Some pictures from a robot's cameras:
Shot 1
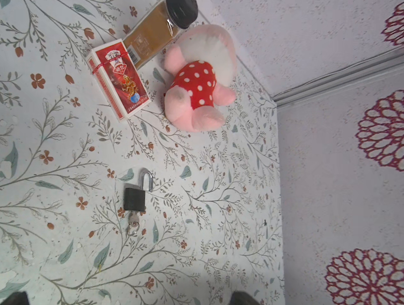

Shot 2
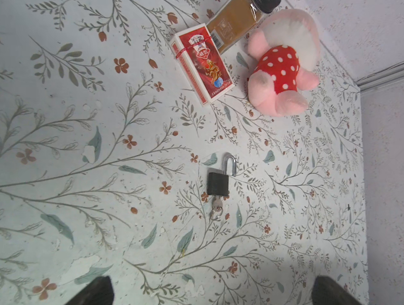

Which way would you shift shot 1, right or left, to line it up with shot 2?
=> Right
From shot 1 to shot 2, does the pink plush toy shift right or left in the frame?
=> Right
